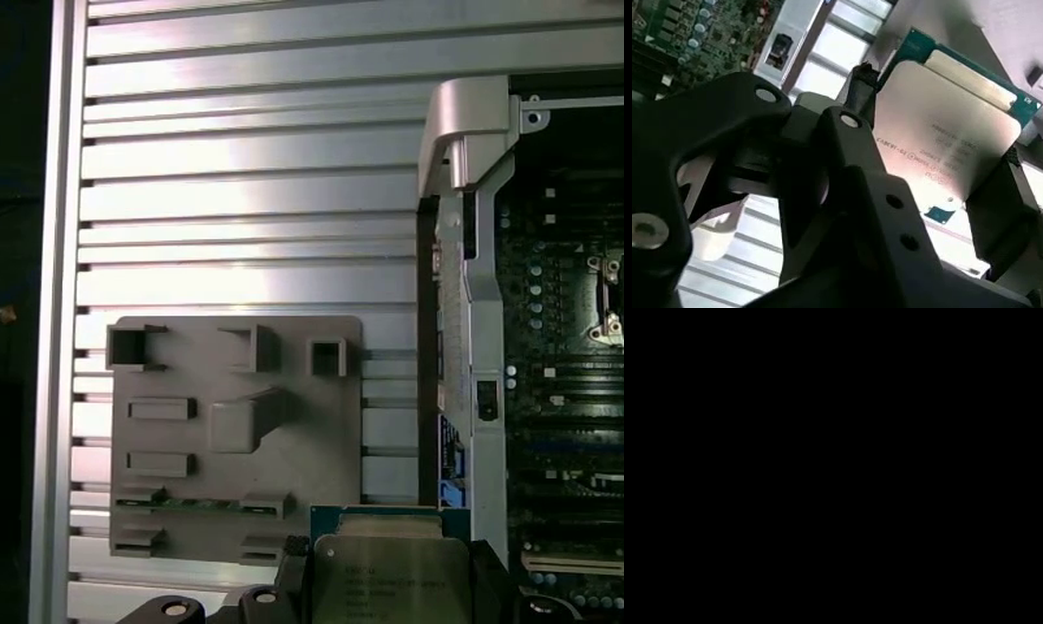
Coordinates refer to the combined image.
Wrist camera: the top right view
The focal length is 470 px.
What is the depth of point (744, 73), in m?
0.114
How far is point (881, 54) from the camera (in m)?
0.417
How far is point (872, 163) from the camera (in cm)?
10.4
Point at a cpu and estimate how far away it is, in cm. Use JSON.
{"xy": [951, 125], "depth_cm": 14.9}
